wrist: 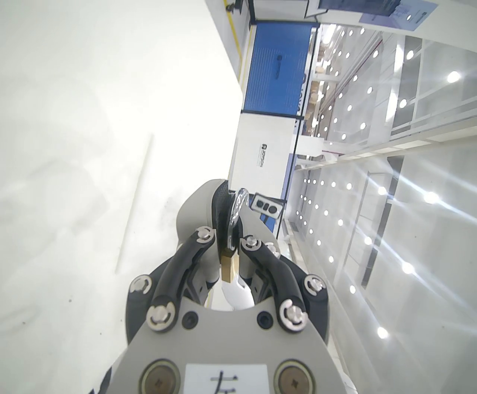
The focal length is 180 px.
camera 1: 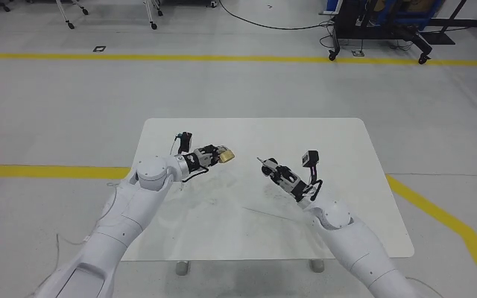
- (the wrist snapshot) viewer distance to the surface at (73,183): 15.3 cm.
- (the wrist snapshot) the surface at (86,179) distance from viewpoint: 16.4 cm.
